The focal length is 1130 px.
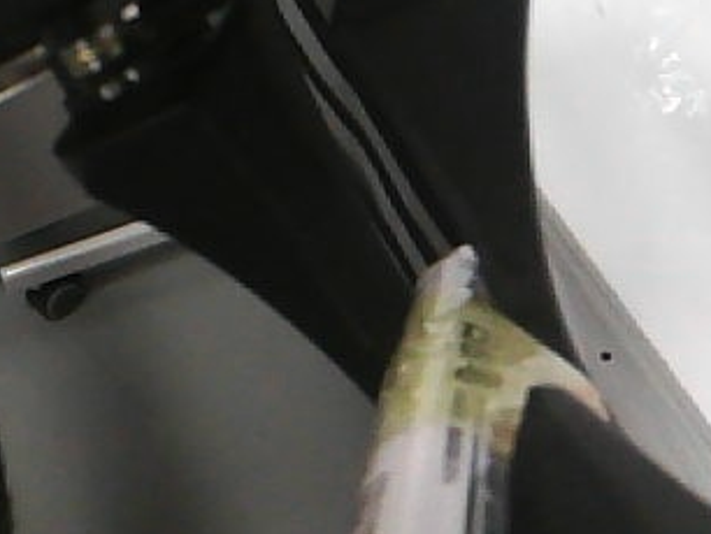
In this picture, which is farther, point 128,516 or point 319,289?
point 128,516

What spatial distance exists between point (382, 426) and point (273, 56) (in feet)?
0.16

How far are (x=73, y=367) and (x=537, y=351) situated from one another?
1185 mm

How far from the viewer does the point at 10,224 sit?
125.7 centimetres

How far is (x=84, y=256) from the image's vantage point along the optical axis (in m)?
1.28

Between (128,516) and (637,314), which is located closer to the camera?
(637,314)

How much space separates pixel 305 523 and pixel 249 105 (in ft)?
3.48

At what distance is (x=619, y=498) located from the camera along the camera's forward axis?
9.5 centimetres

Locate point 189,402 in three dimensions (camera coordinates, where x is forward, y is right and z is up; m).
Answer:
(1.249, -0.182, -0.149)

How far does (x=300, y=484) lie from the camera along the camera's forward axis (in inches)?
46.83

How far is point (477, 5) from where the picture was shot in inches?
5.39

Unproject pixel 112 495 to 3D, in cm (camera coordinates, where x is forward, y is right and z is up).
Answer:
(119.4, -25.4, -23.8)

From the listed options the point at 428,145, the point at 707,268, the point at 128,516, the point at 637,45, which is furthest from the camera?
the point at 128,516

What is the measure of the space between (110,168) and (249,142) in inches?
0.79

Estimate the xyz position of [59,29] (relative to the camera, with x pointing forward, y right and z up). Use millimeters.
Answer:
(135, -36, 29)

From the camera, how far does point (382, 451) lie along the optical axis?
13.0 cm

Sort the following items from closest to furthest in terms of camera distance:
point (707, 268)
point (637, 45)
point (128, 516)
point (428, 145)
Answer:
1. point (428, 145)
2. point (707, 268)
3. point (637, 45)
4. point (128, 516)

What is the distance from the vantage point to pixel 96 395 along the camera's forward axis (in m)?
1.26

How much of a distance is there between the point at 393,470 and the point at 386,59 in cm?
5.0

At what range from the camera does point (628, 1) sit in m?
0.31

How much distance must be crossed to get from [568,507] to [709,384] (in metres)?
0.19

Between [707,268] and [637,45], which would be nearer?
[707,268]

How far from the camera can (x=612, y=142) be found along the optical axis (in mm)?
307
